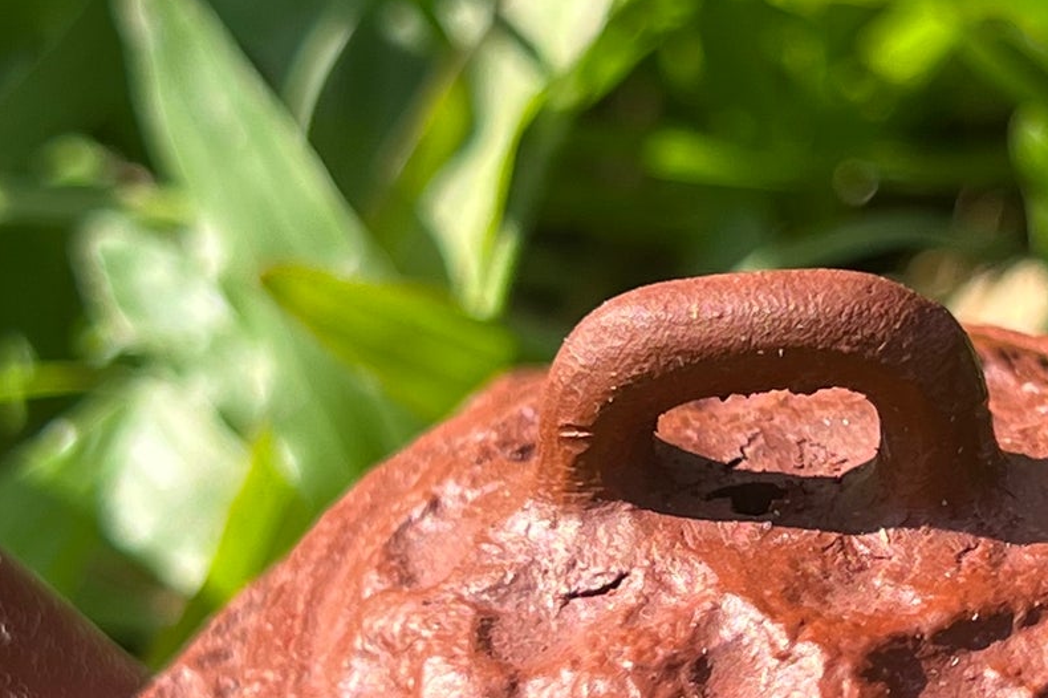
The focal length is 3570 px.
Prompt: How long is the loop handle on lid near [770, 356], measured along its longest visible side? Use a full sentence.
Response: Taking its longest dimension, the loop handle on lid near [770, 356] measures about 0.9 inches.

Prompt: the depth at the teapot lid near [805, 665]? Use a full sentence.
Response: Along the camera's viewing axis, the teapot lid near [805, 665] is 7.2 inches out.

